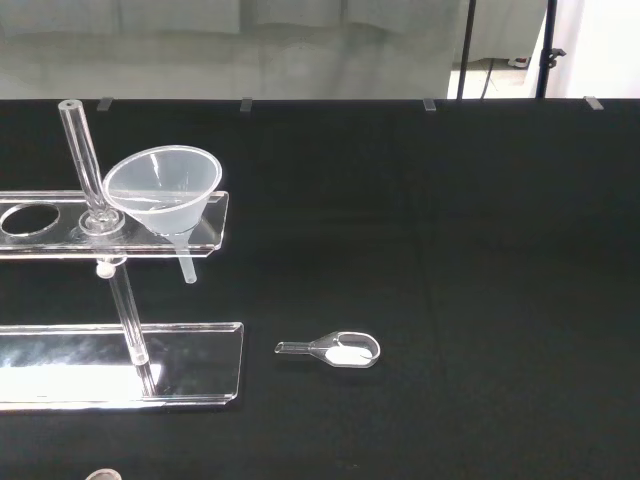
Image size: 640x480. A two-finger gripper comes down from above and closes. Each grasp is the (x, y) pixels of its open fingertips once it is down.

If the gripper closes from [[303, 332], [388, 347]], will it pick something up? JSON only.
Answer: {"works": false, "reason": "slips"}

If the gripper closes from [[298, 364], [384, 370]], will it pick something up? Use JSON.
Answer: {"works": false, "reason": "misses"}

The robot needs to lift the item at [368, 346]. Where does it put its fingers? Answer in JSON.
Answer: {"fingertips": [[301, 345], [385, 353]]}

